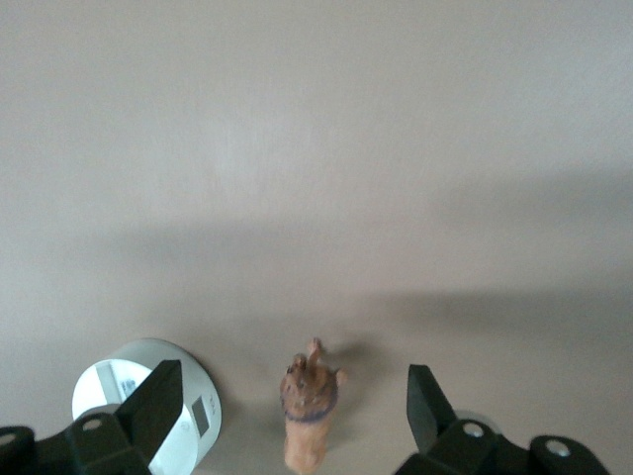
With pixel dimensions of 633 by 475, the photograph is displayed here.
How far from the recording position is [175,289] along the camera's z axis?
30.9 centimetres

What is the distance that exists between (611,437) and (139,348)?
34.4 cm

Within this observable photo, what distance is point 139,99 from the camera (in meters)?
0.28

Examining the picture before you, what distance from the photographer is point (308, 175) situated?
0.867 ft

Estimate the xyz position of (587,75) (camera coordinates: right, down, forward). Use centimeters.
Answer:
(15.0, -9.3, 21.3)

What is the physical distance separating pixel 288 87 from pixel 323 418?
0.21m

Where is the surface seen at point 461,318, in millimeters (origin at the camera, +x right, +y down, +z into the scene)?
(95, 51, 256)

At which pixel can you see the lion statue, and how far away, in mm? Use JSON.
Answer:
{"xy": [310, 406], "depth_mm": 219}

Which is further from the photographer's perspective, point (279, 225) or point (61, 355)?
point (61, 355)

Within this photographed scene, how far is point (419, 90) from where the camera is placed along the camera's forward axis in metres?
0.24

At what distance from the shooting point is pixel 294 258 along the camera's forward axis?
278 mm

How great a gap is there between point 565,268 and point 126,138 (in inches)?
12.67

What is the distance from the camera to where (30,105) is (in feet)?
1.02

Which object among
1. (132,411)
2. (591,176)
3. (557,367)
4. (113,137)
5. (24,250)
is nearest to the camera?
(132,411)

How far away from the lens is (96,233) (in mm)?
318

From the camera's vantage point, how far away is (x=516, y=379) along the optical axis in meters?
0.25

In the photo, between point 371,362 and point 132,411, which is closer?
point 132,411

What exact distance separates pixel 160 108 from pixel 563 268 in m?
0.30
